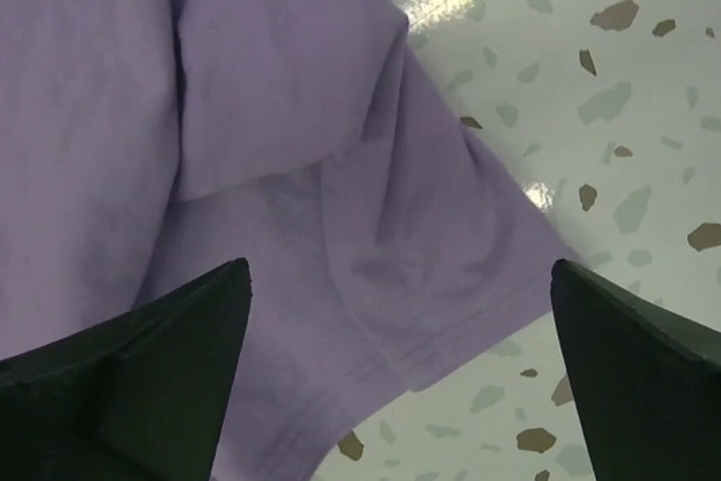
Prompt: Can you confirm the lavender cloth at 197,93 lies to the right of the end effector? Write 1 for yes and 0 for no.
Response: 0

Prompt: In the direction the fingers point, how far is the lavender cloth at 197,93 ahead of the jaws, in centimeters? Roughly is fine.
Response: Around 9 centimeters forward.

